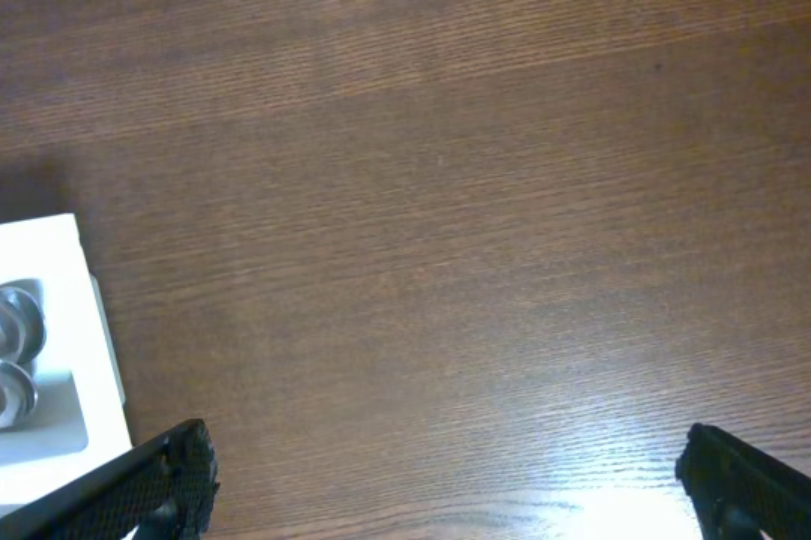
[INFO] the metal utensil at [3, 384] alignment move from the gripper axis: left by 22.9 centimetres, then down by 8.6 centimetres
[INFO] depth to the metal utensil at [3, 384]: 24.8 centimetres
